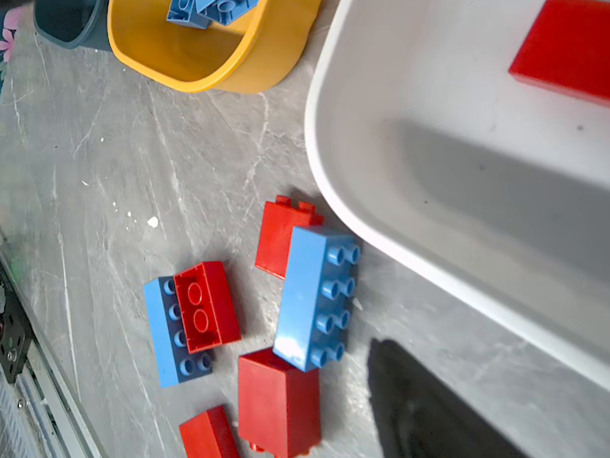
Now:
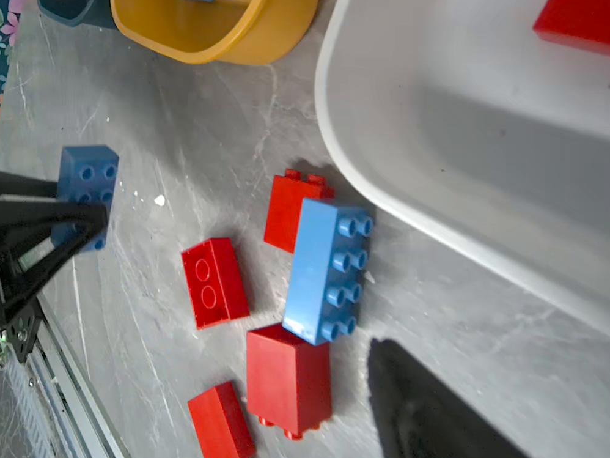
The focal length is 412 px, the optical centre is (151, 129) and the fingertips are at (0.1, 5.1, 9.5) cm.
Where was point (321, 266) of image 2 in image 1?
[311, 293]
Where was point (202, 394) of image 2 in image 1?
[193, 418]
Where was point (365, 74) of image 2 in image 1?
[353, 106]
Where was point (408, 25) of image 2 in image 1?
[393, 63]
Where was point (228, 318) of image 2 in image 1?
[220, 342]
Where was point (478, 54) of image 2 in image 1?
[458, 93]
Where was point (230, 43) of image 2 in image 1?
[225, 73]
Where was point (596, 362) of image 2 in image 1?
[571, 392]
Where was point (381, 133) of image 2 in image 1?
[366, 164]
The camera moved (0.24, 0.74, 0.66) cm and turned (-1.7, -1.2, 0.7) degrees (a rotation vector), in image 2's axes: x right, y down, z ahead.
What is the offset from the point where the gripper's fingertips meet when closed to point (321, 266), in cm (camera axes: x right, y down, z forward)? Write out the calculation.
In image 1: (311, 293)
Lens distortion: small, but non-square pixels can throw off triangulation
Estimated depth ≈ 20.1 cm
Right of the camera ≈ 8.3 cm
Down from the camera ≈ 6.2 cm
From the fingertips = (right, down, depth) - fingertips = (8.3, 6.2, 20.1) - (0.1, 5.1, 9.5) = (8.2, 1.1, 10.6) cm
Between the fingers? no
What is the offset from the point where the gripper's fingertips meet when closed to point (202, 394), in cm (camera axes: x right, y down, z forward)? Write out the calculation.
In image 1: (193, 418)
Lens distortion: small
With the camera's turn undone = (193, 418) rotated by (1.7, 1.2, -0.7) degrees = (204, 400)
Shift in y = 400 - 394 = 6 px, too small to triangulate
Estimated depth ≈ 26.9 cm
Right of the camera ≈ 3.3 cm
Down from the camera ≈ 16.2 cm
From the fingertips = (right, down, depth) - fingertips = (3.3, 16.2, 26.9) - (0.1, 5.1, 9.5) = (3.2, 11.1, 17.4) cm
Between the fingers? no
